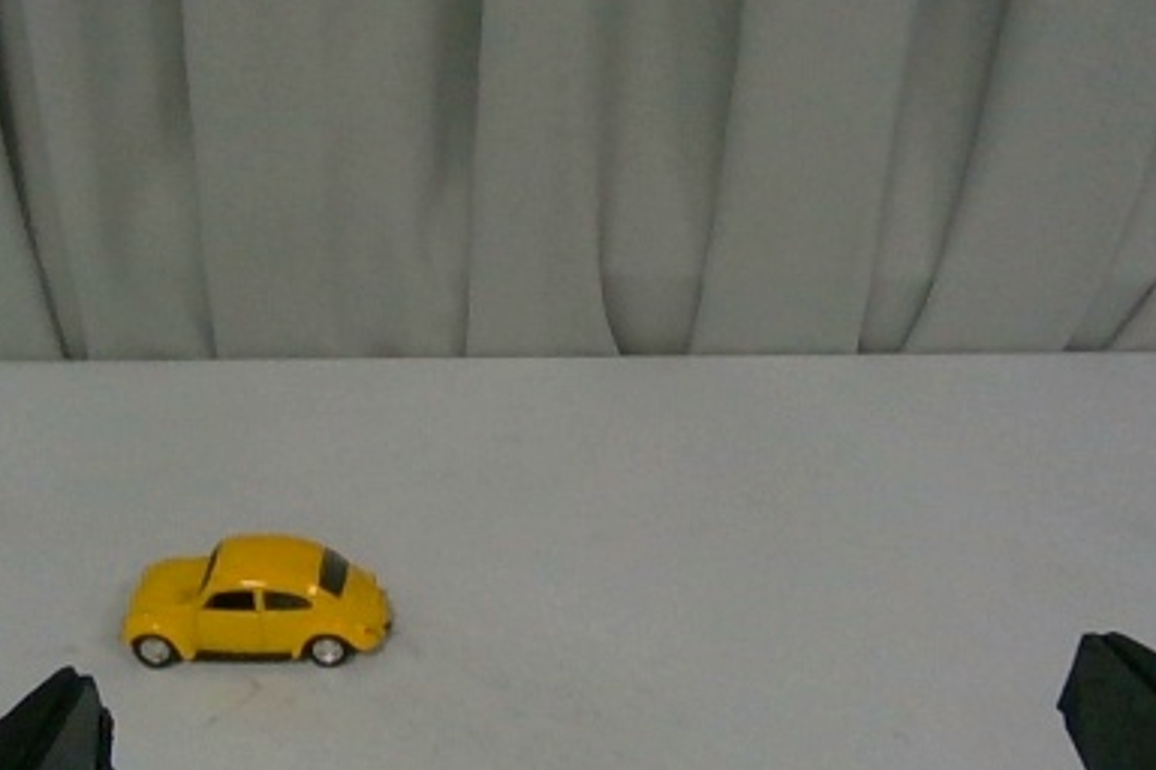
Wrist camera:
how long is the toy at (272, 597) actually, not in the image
9.8 centimeters
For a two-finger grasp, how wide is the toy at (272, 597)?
4.7 centimeters
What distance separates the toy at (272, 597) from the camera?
45.1 centimeters
